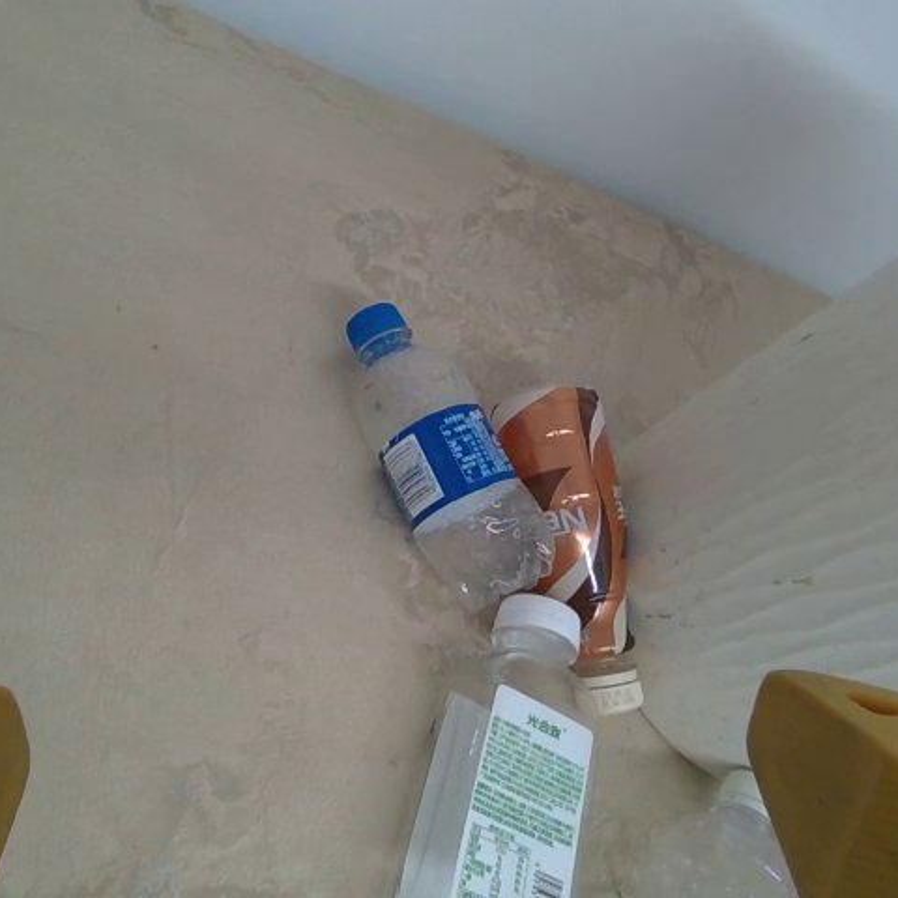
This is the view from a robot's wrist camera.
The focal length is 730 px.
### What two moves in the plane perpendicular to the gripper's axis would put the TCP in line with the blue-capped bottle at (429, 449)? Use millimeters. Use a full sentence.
To center the blue-capped bottle at (429, 449) on the tool axis, the gripper moves 23 millimeters right and 77 millimeters down.

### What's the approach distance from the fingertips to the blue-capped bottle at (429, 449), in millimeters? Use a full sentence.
Only counting the approach direction, the blue-capped bottle at (429, 449) is forward of the fingertip plane by 230 millimeters.

